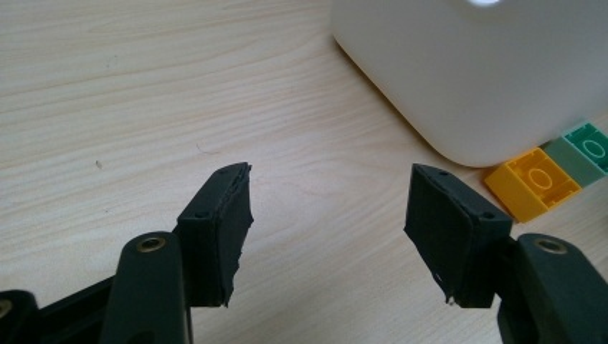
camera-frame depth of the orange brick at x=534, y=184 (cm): 17
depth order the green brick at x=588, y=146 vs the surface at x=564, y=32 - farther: green brick at x=588, y=146
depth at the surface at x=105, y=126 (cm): 18
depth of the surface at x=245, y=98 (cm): 20
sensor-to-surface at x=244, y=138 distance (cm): 19
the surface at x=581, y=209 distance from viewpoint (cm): 19
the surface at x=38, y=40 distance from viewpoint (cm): 21
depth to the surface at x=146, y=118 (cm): 18
